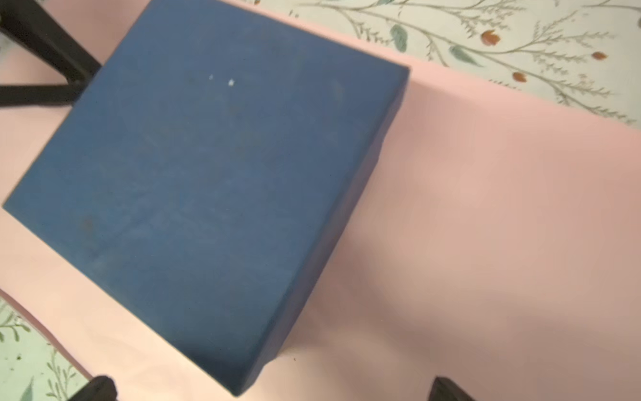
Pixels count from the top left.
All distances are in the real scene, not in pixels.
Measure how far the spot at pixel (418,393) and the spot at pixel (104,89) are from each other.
About 8.1 inches
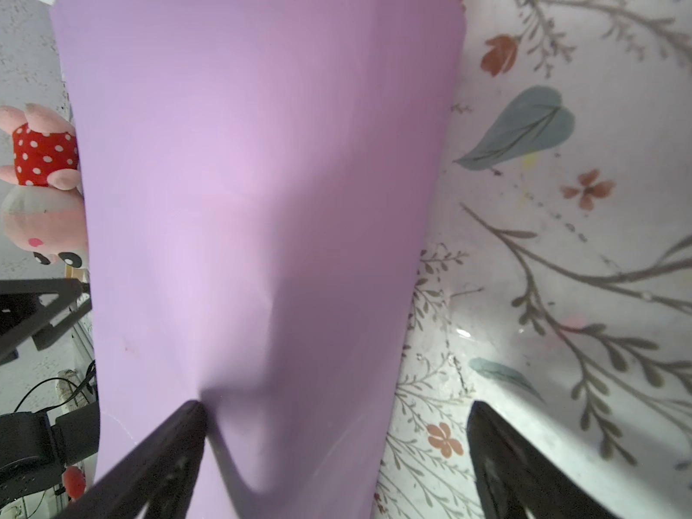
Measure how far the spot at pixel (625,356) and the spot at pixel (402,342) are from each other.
About 2.8 inches
